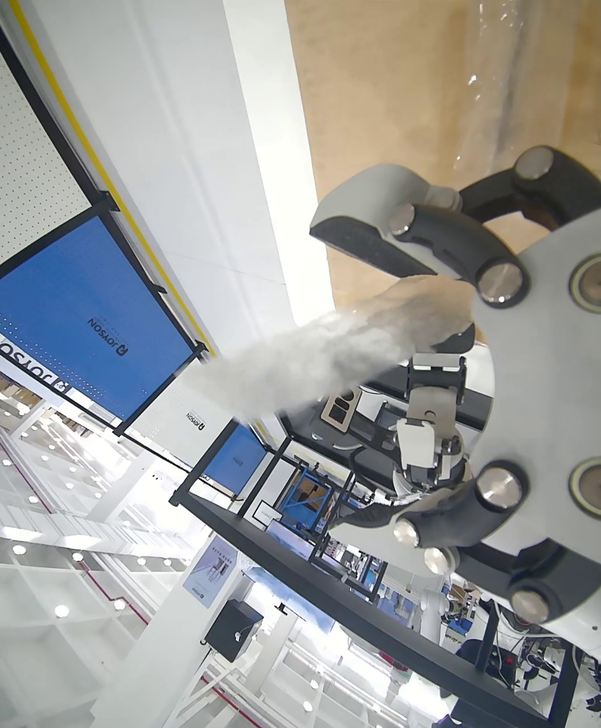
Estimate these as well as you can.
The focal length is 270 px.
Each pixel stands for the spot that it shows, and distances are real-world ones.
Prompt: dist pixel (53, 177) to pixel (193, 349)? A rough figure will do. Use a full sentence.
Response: The direct distance between pixel (53, 177) and pixel (193, 349) works out to 1.6 m.

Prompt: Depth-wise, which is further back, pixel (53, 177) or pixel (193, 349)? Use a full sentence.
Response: Between pixel (53, 177) and pixel (193, 349), the more distant from the lens is pixel (193, 349).

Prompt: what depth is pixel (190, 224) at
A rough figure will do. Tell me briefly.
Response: The depth of pixel (190, 224) is 1.6 m.

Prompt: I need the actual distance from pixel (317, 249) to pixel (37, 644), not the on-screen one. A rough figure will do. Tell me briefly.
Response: Pixel (317, 249) and pixel (37, 644) sit about 4.9 m from each other.

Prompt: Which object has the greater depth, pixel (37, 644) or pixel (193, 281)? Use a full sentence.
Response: Between pixel (37, 644) and pixel (193, 281), the object deeper in the scene is pixel (37, 644).

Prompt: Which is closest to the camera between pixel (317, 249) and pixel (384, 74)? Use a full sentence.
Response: For pixel (317, 249) versus pixel (384, 74), closer to the camera is pixel (384, 74).

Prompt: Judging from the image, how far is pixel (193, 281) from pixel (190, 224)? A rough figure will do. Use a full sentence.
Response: The segment joining pixel (193, 281) and pixel (190, 224) has a length of 0.5 m.

